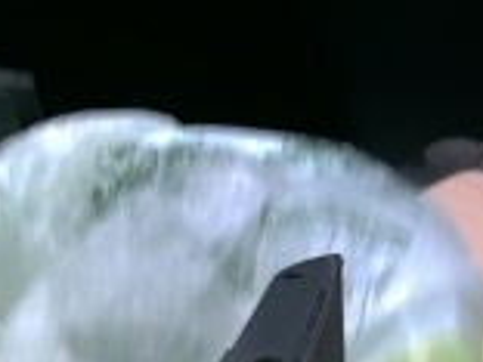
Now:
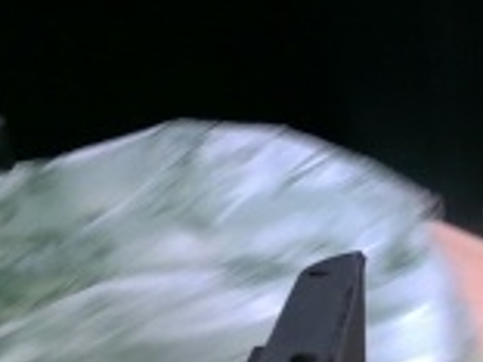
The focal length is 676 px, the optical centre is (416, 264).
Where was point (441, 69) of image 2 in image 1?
out of view
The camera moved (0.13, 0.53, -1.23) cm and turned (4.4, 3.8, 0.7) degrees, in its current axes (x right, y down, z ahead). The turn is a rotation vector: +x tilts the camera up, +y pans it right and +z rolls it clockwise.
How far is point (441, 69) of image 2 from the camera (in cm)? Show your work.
Match in image 1: out of view, so can't triangulate
Depth ≈ 162.1 cm
